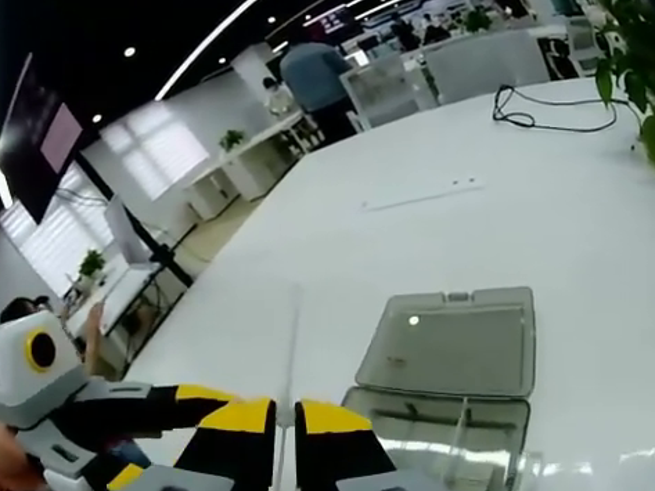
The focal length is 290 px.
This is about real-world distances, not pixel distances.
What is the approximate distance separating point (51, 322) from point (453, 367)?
0.313m

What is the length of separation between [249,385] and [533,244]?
419mm

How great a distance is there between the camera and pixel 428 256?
39.3 centimetres

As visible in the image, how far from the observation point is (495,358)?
210mm

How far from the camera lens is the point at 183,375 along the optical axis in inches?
17.41

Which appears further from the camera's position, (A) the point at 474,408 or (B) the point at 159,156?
(B) the point at 159,156

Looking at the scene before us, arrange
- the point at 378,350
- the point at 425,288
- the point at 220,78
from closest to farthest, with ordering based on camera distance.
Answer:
the point at 378,350
the point at 425,288
the point at 220,78

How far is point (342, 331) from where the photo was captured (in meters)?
0.364

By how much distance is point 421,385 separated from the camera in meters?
0.225

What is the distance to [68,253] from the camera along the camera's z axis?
319.6cm

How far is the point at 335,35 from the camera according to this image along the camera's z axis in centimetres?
216.0

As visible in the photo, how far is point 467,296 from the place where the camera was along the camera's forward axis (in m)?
0.273

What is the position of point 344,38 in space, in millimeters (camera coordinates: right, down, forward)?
(224, -1884, 2178)

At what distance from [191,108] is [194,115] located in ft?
0.600

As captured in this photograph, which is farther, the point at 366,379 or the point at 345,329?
the point at 345,329

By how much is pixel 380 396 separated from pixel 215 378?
0.952 feet

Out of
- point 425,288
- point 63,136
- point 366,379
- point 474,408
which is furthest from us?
point 63,136

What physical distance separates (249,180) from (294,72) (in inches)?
82.96

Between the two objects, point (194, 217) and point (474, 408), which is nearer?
point (474, 408)

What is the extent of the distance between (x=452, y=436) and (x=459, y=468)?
3.1 centimetres

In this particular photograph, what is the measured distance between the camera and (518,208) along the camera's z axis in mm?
364

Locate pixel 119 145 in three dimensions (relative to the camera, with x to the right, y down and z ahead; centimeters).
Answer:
(-353.9, -186.5, 399.1)

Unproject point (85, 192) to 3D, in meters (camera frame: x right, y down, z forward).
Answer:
(-3.825, -0.961, 3.480)
